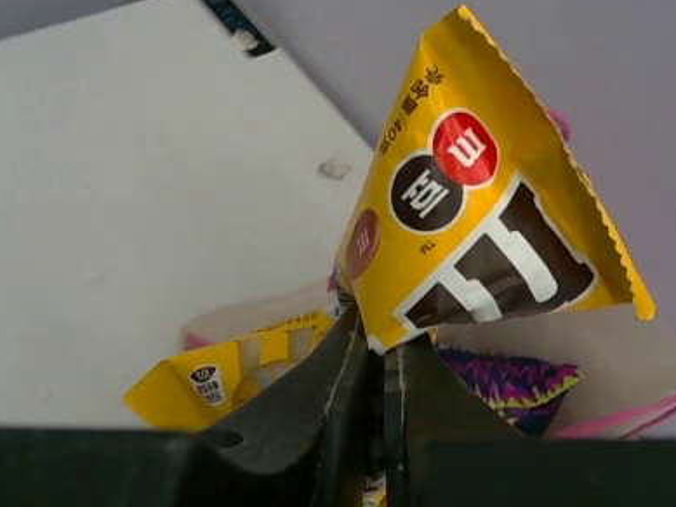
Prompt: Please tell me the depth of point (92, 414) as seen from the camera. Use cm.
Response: roughly 49.4 cm

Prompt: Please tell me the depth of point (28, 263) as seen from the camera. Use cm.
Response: roughly 54.2 cm

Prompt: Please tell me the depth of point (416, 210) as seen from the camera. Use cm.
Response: roughly 11.3 cm

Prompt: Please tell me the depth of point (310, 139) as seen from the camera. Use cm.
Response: roughly 66.7 cm

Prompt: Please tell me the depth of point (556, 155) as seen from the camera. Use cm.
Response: roughly 10.0 cm

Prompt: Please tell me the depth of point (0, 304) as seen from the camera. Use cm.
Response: roughly 52.1 cm

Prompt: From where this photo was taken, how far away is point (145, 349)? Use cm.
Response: roughly 52.5 cm

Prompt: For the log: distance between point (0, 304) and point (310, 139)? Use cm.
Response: roughly 30.1 cm

